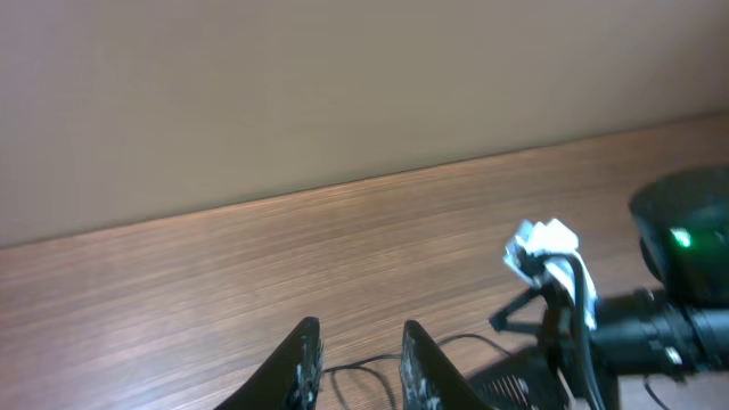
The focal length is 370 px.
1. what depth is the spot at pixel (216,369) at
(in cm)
43.9 cm
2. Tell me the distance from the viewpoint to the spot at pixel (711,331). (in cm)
21.8 cm
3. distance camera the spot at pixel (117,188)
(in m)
0.499 m
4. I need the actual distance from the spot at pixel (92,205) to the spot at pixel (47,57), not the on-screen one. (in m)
0.224 m
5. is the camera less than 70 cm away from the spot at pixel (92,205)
yes
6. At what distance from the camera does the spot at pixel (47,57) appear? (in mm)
351 mm
